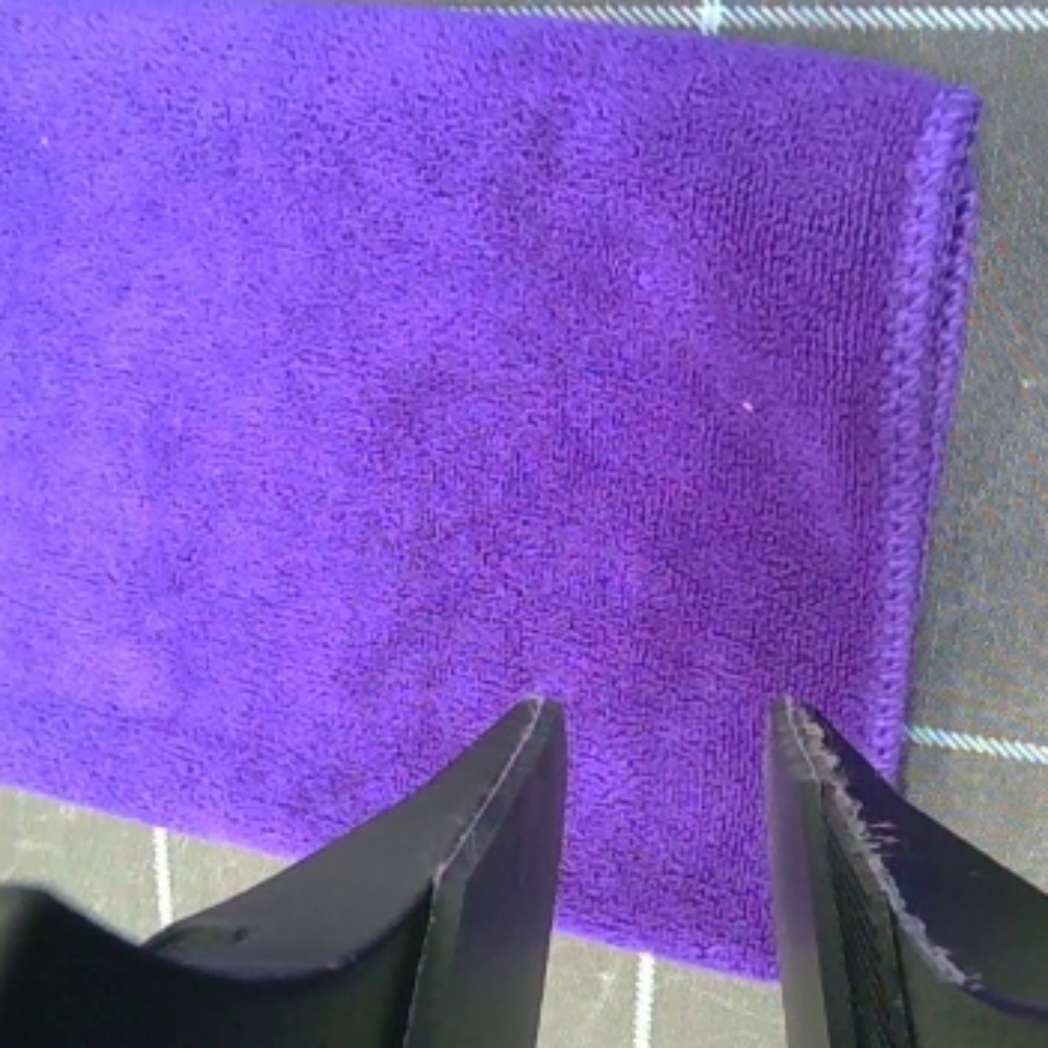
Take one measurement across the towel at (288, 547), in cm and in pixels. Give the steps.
Real size ≈ 14.5 cm
Endpoints: (248, 842), (362, 7)
Size in the image = √((362 - 248)² + (842 - 7)²) = 843 px
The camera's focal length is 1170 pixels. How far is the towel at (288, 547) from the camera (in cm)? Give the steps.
Depth = focal length · real size / size in the image = 1170 · 14.5 / 843 = 20.1 cm
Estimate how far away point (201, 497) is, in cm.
20.4
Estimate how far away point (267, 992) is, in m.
0.04
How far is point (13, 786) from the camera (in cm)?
23.3
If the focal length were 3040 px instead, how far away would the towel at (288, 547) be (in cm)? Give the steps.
Depth = focal length · real size / size in the image = 3040 · 14.5 / 843 = 52.3 cm
